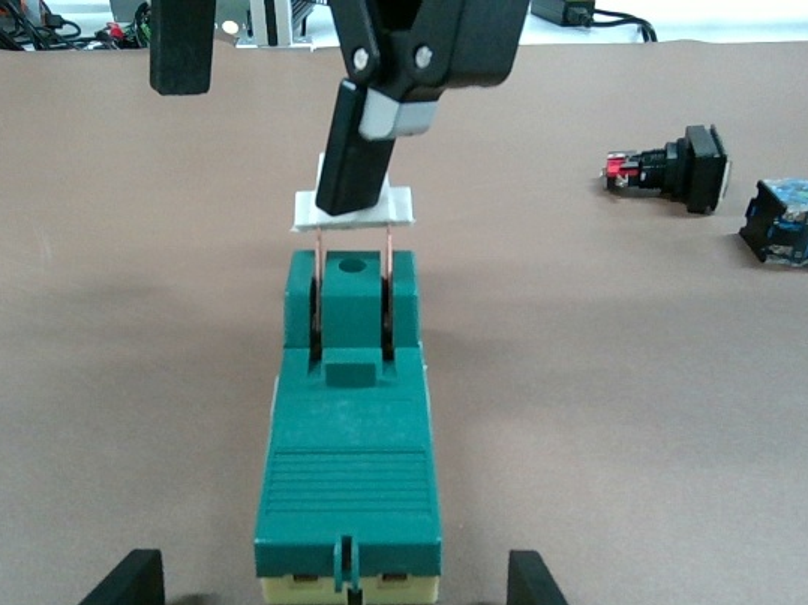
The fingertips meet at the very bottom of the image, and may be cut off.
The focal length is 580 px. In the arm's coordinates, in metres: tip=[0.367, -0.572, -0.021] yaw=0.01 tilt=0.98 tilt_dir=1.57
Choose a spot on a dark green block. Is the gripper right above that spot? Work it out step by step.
Dark green block: at (347, 466)
Spot straight below the gripper: (336, 585)
Gap right in the picture ~ 0.004 m
Gap up in the picture ~ 0.009 m
Picture right, in the arm's axes = (cos(yaw), sin(yaw)) = (cos(0.01), sin(0.01)) = (1.000, 0.010)
Picture up, in the arm's axes = (-sin(yaw), cos(yaw)) = (-0.010, 1.000)
Move = gap right * picture right + gap up * picture up = 0.004 * (1.000, 0.010) + 0.009 * (-0.010, 1.000) = (0.004, 0.009) m
Goal = tip + move = (0.367, -0.572) + (0.004, 0.009) = (0.371, -0.563) m
Length of the move = sqrt(0.004**2 + 0.009**2) = 0.010 m
Lined up (within 0.02 m)? 0.010 < 0.02, so yes
